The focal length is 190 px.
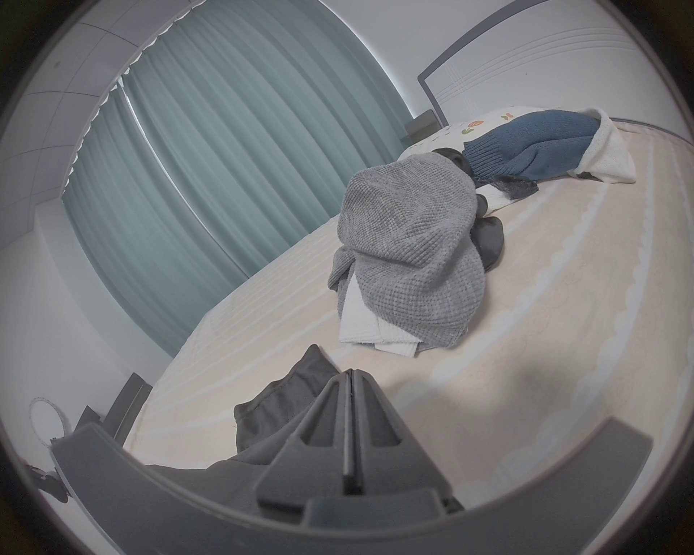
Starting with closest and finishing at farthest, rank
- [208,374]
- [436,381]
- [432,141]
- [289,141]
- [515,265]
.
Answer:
[436,381] → [515,265] → [208,374] → [432,141] → [289,141]

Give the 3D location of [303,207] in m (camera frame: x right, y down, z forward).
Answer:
(-0.298, -0.483, 1.232)

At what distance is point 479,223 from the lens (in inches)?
6.09

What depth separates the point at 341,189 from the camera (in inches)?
47.92

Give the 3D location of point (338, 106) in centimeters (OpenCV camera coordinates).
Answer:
(-5.4, -114.8, 98.3)

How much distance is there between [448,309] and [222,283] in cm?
167.9

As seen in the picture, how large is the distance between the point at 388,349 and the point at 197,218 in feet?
5.248

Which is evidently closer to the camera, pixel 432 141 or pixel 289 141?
pixel 432 141

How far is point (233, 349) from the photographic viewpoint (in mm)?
351

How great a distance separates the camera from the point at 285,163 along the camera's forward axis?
1.089 metres

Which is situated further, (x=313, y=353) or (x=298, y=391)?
(x=313, y=353)

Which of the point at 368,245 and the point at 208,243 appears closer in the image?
the point at 368,245

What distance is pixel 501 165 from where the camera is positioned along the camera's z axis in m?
0.203

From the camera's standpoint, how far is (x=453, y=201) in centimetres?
13.5

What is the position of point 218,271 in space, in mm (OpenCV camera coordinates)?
(-1036, -48, 1335)

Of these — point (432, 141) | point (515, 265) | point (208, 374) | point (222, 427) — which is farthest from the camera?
point (432, 141)

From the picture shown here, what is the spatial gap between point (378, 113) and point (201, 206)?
4.742 ft

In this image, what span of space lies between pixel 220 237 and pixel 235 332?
3.689 ft

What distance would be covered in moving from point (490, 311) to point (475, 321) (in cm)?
1.6

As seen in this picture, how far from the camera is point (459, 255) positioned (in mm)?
112

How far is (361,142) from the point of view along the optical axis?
1.117m

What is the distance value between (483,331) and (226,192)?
150.4 cm

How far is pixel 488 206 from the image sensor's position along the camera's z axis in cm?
21.6
